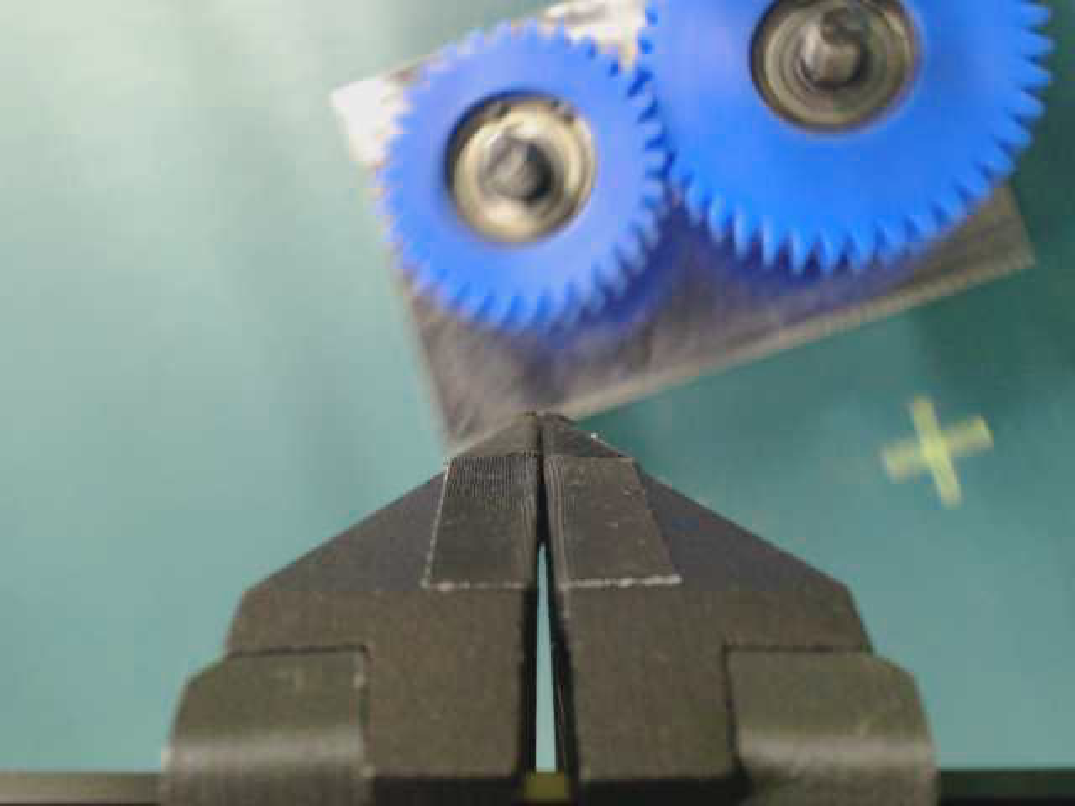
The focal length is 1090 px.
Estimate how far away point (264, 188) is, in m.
0.322
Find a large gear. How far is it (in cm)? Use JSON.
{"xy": [830, 183], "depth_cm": 22.3}
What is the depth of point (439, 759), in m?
0.079
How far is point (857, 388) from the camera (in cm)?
28.3
